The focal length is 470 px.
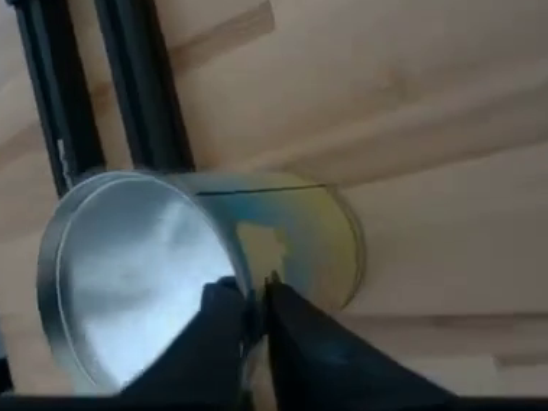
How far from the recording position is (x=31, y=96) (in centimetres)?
24.2

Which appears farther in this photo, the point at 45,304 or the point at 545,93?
the point at 545,93

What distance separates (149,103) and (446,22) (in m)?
0.121

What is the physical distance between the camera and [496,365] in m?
0.170

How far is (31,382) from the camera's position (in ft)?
0.906

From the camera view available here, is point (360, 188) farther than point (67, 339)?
Yes

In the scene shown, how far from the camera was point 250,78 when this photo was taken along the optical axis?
197 mm

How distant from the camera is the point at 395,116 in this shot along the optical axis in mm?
176

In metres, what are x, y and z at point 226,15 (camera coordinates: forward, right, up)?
(0.199, -0.021, 0.080)

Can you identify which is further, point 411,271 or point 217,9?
point 217,9

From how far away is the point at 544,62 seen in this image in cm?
15.6

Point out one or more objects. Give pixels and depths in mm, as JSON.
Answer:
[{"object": "can", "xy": [127, 277], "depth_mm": 123}]

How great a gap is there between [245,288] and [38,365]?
0.236 m

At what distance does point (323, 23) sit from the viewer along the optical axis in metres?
0.183

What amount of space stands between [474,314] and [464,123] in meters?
0.066

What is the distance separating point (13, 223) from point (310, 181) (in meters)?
0.189

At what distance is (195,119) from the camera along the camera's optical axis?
0.210 m

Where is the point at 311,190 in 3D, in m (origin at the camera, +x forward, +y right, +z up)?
(0.179, 0.013, 0.005)
